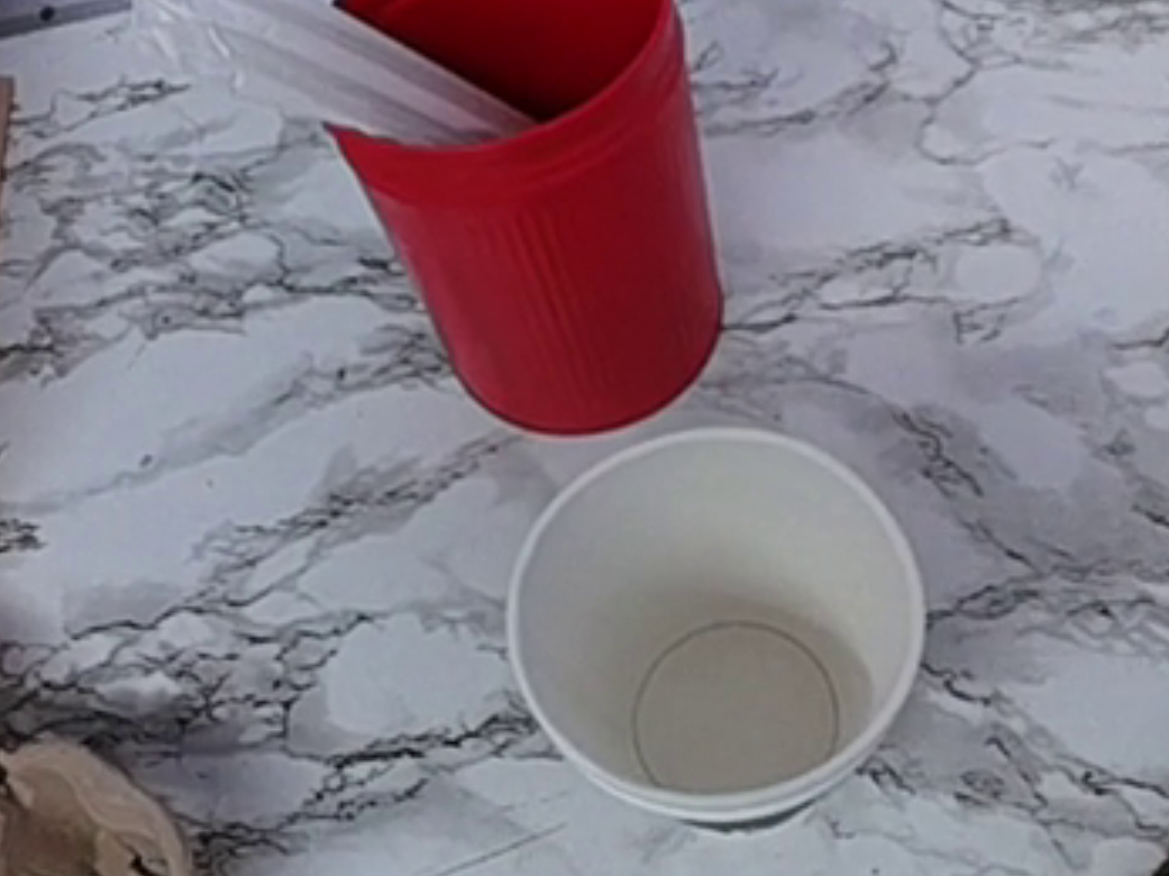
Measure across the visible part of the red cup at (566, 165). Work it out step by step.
Physical span ≈ 9.5 cm
Edges: (368, 196), (695, 146)
Apparent span = sqrt((695 - 368)^2 + (196 - 146)^2) = 331 px
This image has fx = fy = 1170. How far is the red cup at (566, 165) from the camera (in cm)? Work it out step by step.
Depth = focal length * physical span / apparent span = 1170 * 9.5 / 331 = 33.6 cm
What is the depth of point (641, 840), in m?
0.35
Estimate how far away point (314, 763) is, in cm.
38.2
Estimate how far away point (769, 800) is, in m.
0.23
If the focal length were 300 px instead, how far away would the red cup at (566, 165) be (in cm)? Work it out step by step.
Depth = focal length * physical span / apparent span = 300 * 9.5 / 331 = 8.6 cm
